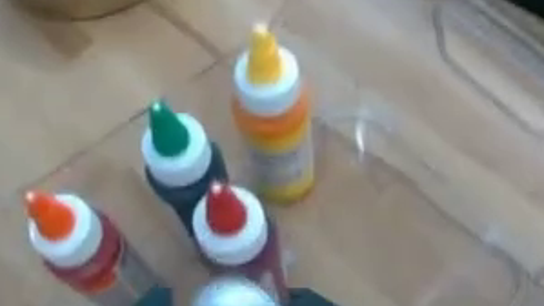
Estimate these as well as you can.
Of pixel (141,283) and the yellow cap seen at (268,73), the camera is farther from pixel (141,283).
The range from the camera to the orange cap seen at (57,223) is 9 inches.
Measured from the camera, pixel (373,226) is 13 inches away.
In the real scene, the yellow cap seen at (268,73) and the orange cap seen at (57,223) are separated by 4 inches, point to point.
